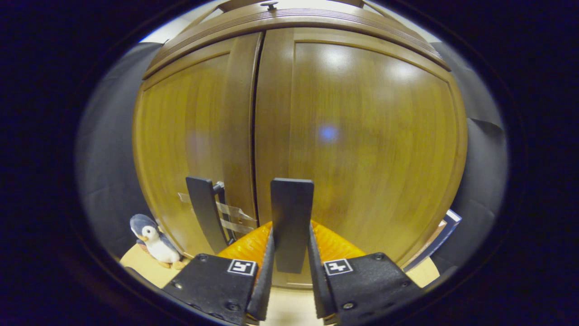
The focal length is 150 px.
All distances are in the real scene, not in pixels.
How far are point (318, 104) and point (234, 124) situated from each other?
79 millimetres

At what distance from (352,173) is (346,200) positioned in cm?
3.1

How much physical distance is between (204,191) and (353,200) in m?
0.138

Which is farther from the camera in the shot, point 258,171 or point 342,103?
point 258,171

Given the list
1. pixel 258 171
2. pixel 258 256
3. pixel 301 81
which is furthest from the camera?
pixel 258 171

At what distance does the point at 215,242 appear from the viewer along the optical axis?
0.405ft

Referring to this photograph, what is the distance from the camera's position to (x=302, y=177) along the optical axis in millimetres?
129

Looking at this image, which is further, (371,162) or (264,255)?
(371,162)

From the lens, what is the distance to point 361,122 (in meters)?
0.108

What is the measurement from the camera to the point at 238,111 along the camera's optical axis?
0.393 ft

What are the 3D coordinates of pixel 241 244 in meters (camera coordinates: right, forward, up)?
(-0.036, 0.089, -0.066)

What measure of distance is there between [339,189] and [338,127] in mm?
64

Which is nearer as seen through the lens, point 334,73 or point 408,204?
point 334,73

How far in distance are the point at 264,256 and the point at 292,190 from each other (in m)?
0.057

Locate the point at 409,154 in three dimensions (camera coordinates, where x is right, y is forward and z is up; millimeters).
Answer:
(118, 108, 14)

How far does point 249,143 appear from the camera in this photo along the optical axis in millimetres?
127

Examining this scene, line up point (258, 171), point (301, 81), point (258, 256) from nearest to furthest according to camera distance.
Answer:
1. point (258, 256)
2. point (301, 81)
3. point (258, 171)

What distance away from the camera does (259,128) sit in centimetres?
12.1

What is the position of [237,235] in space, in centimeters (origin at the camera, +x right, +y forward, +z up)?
(-6.9, 16.0, -10.3)

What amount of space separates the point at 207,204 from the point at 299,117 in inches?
4.61

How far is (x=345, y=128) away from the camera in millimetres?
111

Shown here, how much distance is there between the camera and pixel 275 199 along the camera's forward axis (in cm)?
10.6

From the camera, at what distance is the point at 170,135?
13.5 cm
